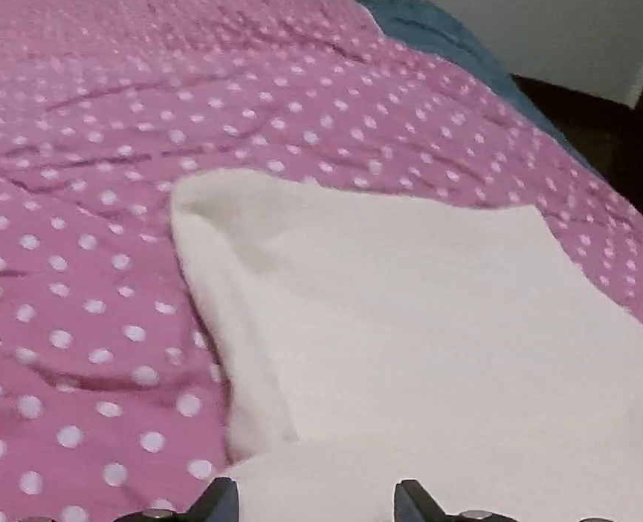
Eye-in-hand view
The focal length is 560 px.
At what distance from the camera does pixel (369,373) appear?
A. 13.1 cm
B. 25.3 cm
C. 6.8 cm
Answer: B. 25.3 cm
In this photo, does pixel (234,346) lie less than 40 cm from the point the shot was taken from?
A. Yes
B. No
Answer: A. Yes
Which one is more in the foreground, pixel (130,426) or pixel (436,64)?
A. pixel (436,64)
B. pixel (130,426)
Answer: B. pixel (130,426)
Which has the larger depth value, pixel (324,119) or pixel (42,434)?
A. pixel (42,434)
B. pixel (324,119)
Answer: B. pixel (324,119)
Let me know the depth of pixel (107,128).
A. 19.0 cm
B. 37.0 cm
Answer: B. 37.0 cm
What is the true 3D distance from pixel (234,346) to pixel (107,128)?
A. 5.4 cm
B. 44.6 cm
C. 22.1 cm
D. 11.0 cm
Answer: C. 22.1 cm
